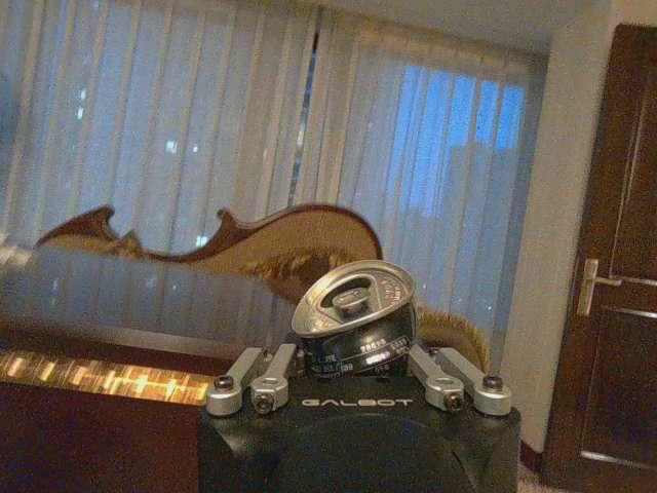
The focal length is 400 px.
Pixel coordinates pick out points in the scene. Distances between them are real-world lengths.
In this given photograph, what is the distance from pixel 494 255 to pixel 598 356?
1.120 meters

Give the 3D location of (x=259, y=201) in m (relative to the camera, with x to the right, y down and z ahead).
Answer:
(-0.426, -0.311, 2.640)

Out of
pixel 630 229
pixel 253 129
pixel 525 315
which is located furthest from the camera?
pixel 253 129

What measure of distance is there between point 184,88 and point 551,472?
288.9cm

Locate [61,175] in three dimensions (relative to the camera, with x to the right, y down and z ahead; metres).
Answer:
(-1.660, -0.467, 2.510)

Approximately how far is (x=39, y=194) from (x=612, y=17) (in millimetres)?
3254

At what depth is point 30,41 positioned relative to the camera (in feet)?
8.034

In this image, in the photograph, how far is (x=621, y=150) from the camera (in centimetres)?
171.3

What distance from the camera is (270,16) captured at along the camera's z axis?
8.464ft

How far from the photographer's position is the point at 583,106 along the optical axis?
1899 millimetres

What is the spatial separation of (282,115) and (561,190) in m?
1.690

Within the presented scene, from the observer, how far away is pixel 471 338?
1.177 m

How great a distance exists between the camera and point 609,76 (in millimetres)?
1743

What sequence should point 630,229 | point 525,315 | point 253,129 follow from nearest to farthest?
point 630,229 → point 525,315 → point 253,129

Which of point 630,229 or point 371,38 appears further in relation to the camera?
point 371,38

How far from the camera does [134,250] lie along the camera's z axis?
1.674 metres

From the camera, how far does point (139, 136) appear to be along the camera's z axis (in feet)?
8.416

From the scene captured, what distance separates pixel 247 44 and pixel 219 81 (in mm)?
303

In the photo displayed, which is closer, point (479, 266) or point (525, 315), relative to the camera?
point (525, 315)

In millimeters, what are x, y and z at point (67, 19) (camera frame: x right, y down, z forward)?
(-1594, -1429, 2468)

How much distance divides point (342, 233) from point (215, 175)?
1102 millimetres

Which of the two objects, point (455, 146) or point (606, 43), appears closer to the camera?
point (606, 43)

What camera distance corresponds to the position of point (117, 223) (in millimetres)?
2565
